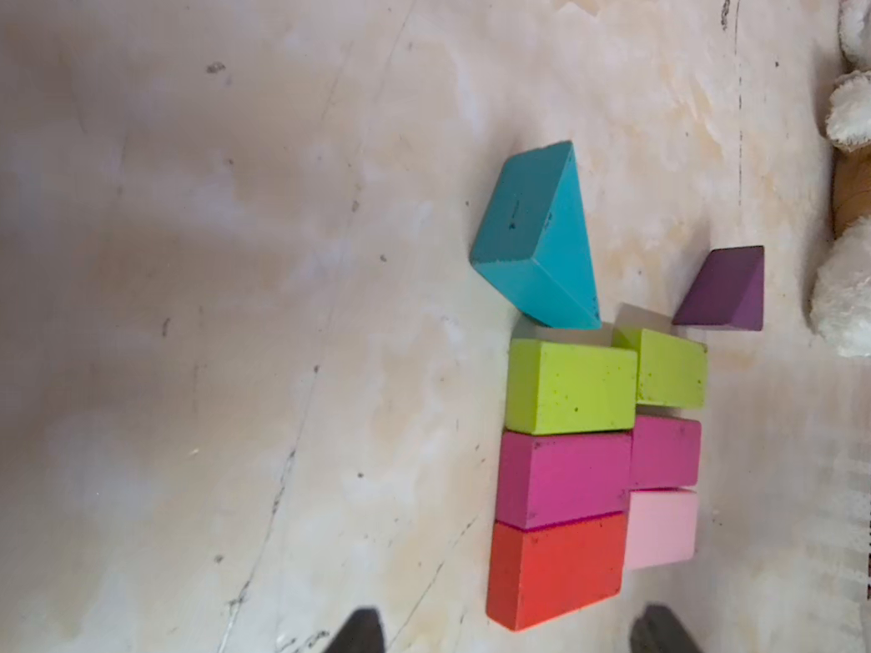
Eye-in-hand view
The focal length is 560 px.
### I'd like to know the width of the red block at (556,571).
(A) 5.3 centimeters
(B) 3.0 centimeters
(B) 3.0 centimeters

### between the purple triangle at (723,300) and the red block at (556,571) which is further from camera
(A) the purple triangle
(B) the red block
(A) the purple triangle

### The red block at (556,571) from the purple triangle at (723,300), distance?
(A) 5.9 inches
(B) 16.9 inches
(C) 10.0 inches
(A) 5.9 inches

